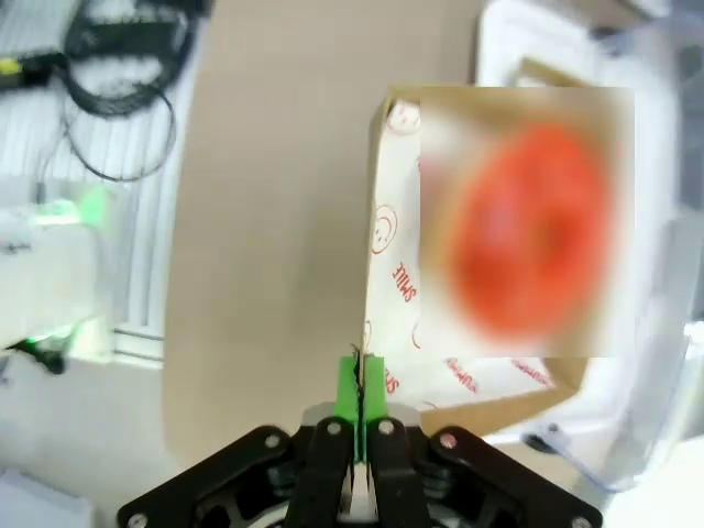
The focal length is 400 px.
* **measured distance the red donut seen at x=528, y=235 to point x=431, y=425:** 4 in
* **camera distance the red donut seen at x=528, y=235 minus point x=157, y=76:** -11 in
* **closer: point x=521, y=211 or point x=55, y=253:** Point x=521, y=211
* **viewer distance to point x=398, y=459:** 4 in
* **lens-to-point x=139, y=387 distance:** 35 in
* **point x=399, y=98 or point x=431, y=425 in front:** Point x=399, y=98
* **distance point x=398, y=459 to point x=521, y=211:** 4 in
